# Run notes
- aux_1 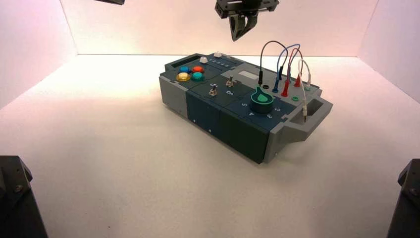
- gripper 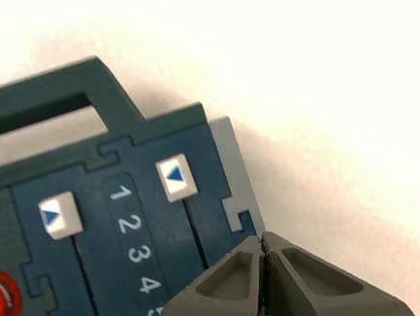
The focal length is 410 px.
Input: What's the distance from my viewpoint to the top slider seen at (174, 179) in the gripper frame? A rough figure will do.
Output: 0.20 meters
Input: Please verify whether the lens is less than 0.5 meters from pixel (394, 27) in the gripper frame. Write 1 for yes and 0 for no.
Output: 1
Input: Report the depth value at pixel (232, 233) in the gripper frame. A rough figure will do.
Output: 0.19 meters
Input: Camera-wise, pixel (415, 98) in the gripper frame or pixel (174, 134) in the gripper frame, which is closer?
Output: Pixel (174, 134) in the gripper frame
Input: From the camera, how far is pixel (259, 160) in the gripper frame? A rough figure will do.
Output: 0.28 meters
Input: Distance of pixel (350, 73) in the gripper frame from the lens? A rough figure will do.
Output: 0.28 meters
